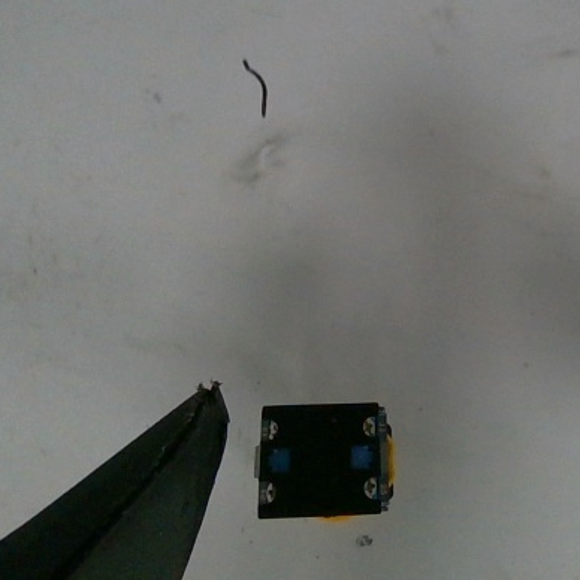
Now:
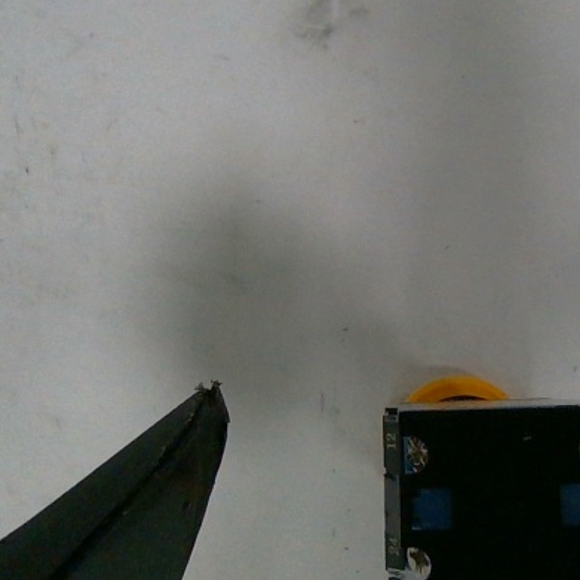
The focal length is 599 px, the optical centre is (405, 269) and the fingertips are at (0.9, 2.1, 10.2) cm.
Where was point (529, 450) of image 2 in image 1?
[334, 427]
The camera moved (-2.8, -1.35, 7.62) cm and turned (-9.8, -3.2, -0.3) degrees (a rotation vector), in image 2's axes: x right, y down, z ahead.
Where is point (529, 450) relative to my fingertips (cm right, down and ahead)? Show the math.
Match in image 1: (334, 427)
Lens distortion: small
Without the rotation = (334, 427) rotated by (9.8, 3.2, 0.3) degrees = (369, 320)
Shift in x = 369 - 529 = -160 px
Pixels from centre = 369 - 405 = -36 px
Depth = (focal length × move right - pixels from centre × move ahead) / shift = (599 × (-2.8) - (-36) × 7.62) / (-160) = (-1677.2 - (-274.32)) / (-160) = -1402.88 / (-160) = 8.8 cm
Right of the camera = (x - centre x) × depth / focal length = (529 - 405) × 8.8 / 599 = 1.8 cm
Down from the camera = (y - centre y) × depth / focal length = (450 - 269) × 8.8 / 599 = 2.7 cm
Offset = (right, down, depth) - fingertips = (1.8, 2.7, 8.8) - (0.9, 2.1, 10.2) = (0.9, 0.6, -1.4) cm
Between the fingers? yes
